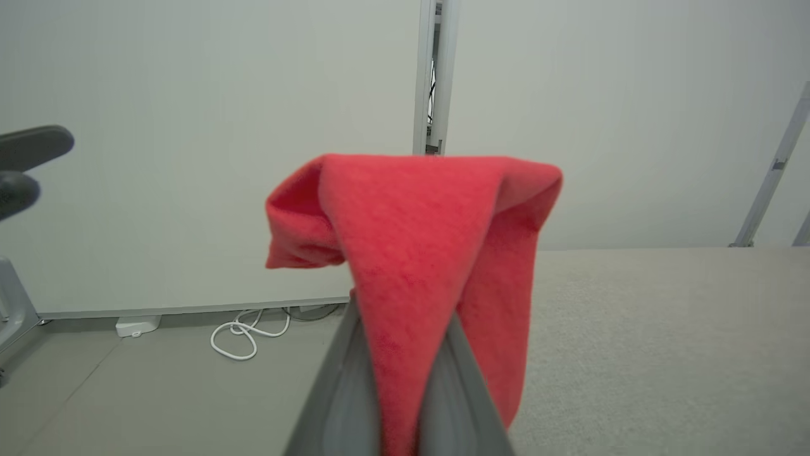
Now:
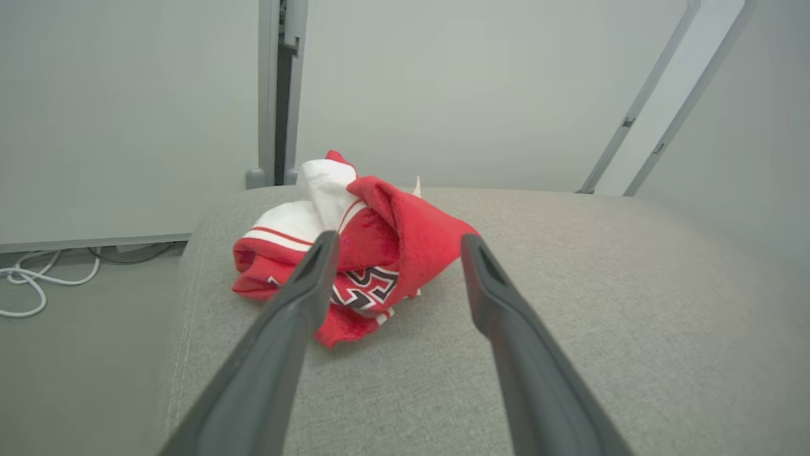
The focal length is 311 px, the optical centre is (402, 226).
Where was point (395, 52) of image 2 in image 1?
[520, 137]
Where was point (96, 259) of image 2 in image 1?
[287, 317]
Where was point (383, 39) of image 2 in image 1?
[509, 129]
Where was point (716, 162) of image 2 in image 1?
out of view
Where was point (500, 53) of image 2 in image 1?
[619, 122]
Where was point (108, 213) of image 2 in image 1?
[302, 280]
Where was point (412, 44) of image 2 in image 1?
[535, 129]
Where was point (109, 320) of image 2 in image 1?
[299, 366]
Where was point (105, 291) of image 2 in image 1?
[294, 342]
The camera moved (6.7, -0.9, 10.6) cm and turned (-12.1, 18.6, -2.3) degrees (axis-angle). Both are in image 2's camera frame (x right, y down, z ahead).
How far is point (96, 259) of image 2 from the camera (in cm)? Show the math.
Match in image 1: (287, 317)
Lens distortion: too large to triangulate
Depth ~ 65.2 cm
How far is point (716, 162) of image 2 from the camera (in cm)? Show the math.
Match in image 1: out of view, so can't triangulate
Depth ~ 71.8 cm
